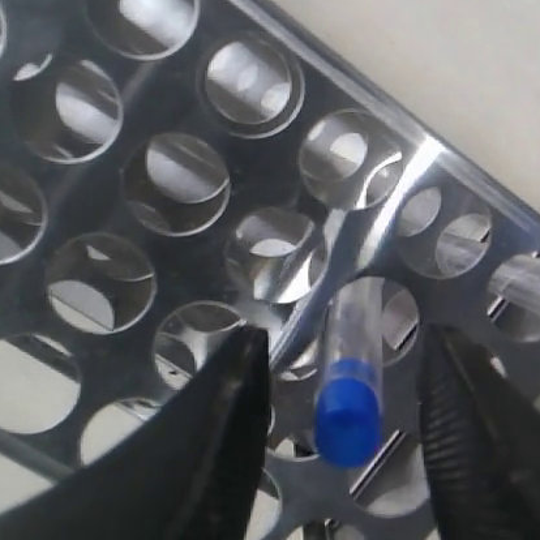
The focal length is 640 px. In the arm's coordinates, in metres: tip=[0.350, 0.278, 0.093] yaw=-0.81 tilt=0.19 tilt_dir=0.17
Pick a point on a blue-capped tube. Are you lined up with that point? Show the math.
Blue-capped tube: at (351, 403)
Spot straight below the gripper: (349, 370)
Error right in the image ≈ -0.001 m
Error up in the image ≈ 0.000 m
Image right, in the arm's axes = (cos(yaw), sin(yaw)) = (cos(-0.81), sin(-0.81)) = (0.689, -0.724)
Image up, in the arm's axes = (-sin(yaw), cos(yaw)) = (0.724, 0.689)
Move = error right × image right + error up × image up = -0.001 × (0.689, -0.724) + 0.000 × (0.724, 0.689) = (-0.001, 0.001) m
New position = tip + move = (0.350, 0.278) + (-0.001, 0.001) = (0.349, 0.279) m
Length of the move = √((-0.001)² + 0.001²) = 0.001 m
Lined up (within 0.02 m)? 0.001 < 0.02, so yes
